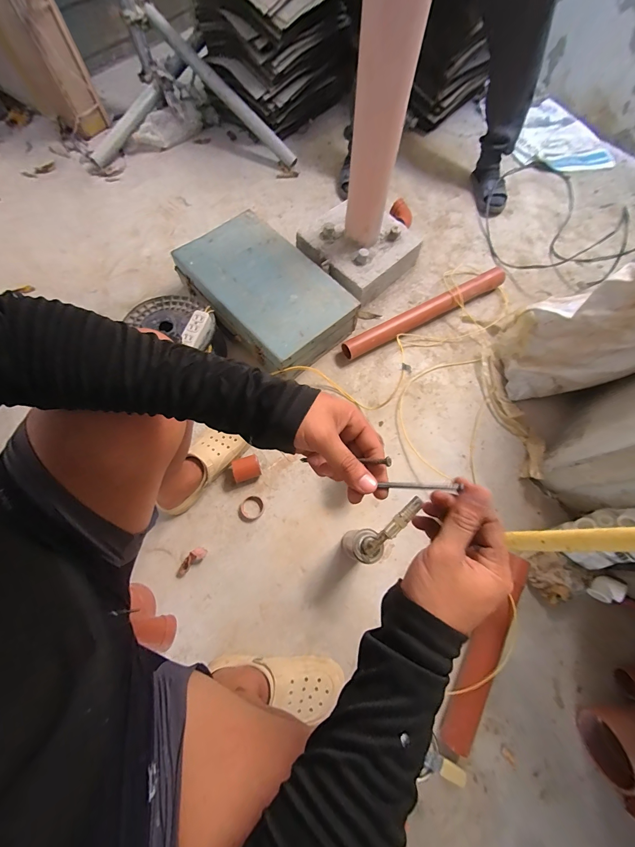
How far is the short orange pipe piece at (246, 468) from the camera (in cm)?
80.0
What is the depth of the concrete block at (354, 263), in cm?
102.2
